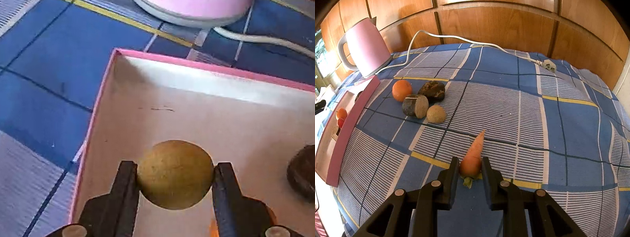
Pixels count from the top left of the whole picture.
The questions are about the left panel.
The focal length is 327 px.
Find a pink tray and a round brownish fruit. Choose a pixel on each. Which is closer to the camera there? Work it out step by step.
Pink tray: at (302, 129), depth ~ 26.1 cm
Round brownish fruit: at (175, 174), depth ~ 10.4 cm
Depths: 10.4 < 26.1
Closer: round brownish fruit
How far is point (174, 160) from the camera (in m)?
0.106
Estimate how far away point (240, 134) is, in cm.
24.7
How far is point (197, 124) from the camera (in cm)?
24.6
